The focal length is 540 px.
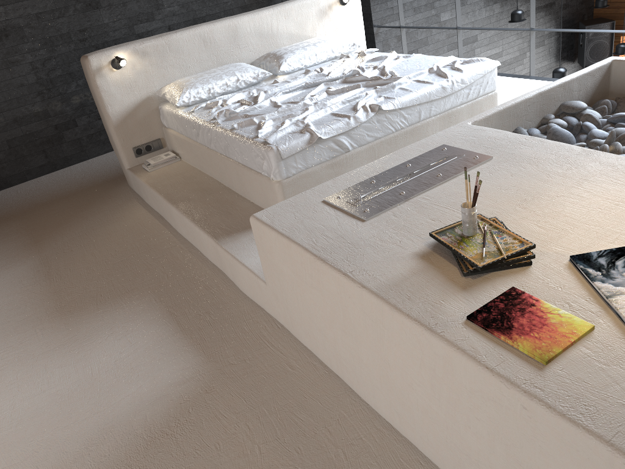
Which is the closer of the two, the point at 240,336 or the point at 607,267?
the point at 607,267

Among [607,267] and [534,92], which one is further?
[534,92]

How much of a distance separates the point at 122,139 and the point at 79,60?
60.8 inches

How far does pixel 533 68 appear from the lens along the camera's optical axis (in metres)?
5.32

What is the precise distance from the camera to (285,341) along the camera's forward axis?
2460 millimetres

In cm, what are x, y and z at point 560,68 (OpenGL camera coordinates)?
(275, 183, -600)

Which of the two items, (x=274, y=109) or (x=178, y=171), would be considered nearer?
(x=274, y=109)

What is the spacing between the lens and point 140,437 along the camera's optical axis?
2.12 metres

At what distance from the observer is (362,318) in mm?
1779

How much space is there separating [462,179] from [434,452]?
1088mm

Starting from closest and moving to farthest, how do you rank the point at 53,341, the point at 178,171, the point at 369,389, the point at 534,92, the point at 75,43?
the point at 369,389 < the point at 53,341 < the point at 534,92 < the point at 178,171 < the point at 75,43

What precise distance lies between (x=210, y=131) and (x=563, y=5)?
760 centimetres

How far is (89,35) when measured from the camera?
5312mm

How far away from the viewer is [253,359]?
2395mm

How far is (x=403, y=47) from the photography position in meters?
6.71

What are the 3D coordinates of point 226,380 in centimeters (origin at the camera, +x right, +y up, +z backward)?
(-37, -63, -231)

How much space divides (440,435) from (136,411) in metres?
1.28

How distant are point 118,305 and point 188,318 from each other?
51 centimetres

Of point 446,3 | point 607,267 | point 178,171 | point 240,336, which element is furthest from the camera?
point 446,3

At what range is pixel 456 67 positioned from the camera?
3.59 metres

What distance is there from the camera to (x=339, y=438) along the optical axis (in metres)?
1.93

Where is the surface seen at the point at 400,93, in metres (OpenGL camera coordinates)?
(0.55, 0.86, -3.35)

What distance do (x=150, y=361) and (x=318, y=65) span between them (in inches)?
118
